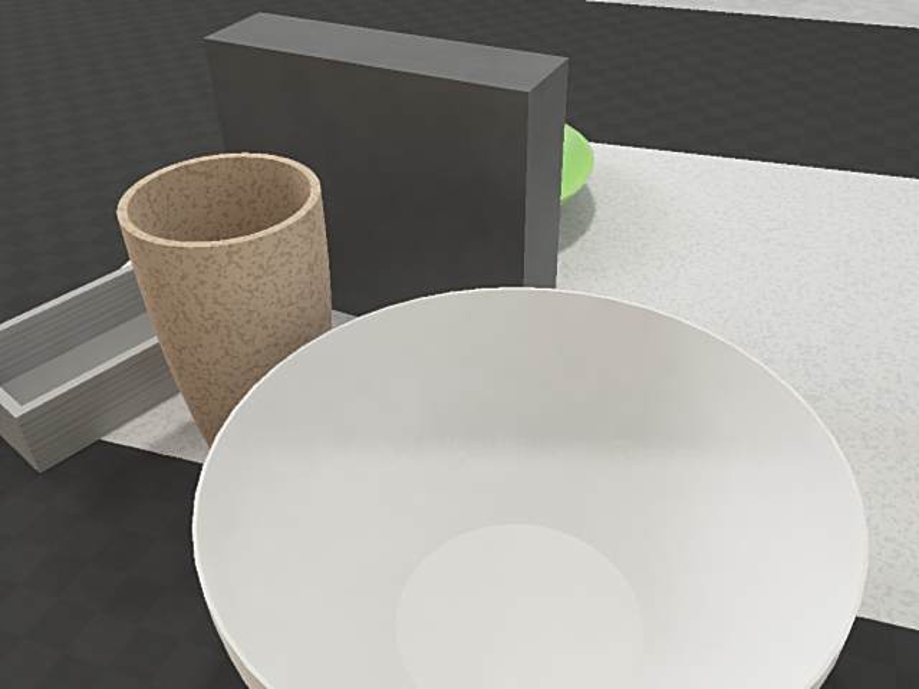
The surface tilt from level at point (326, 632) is 38°.
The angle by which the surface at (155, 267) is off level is 89°.
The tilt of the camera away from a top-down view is 53°.
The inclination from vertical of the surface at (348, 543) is 52°.
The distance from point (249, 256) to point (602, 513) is 0.15 meters.
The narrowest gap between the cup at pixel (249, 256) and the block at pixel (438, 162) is 0.05 meters.
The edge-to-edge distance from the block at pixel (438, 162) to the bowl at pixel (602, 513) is 0.05 meters.
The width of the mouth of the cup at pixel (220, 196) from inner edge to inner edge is 0.06 meters.
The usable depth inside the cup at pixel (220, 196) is 0.11 meters.
